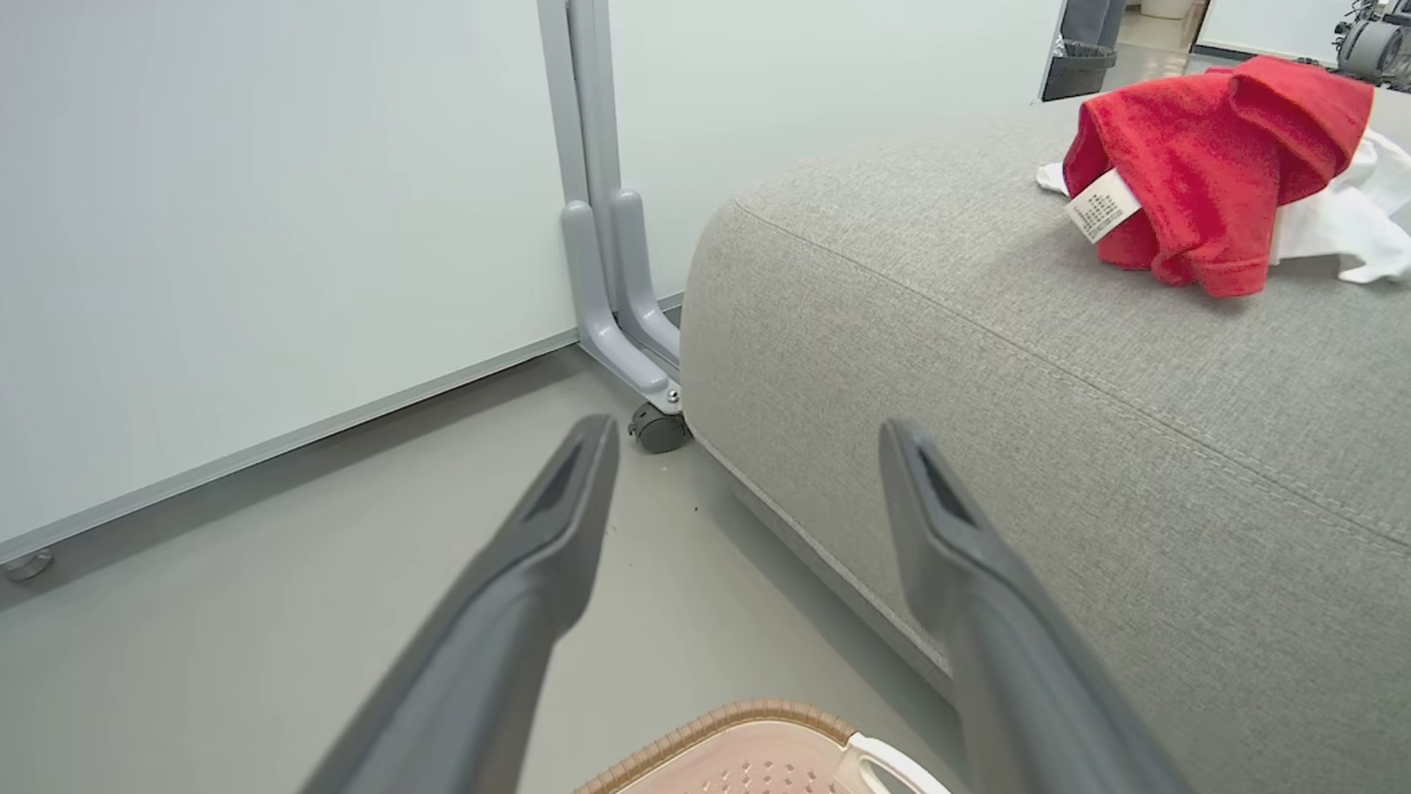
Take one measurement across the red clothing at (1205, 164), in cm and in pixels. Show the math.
True size ≈ 10.9 cm
Opposite edges: (1079, 126), (1308, 195)
Size in pixels = sqrt((1308 - 1079)^2 + (195 - 126)^2) = 239 px
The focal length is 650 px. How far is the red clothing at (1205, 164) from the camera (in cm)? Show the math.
Depth = focal length * true size / size in pixels = 650 * 10.9 / 239 = 29.6 cm
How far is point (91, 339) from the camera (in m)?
0.513
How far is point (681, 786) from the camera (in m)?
0.366
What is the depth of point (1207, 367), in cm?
30.1
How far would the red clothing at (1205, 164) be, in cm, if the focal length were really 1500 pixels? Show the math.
Depth = focal length * true size / size in pixels = 1500 * 10.9 / 239 = 68.4 cm
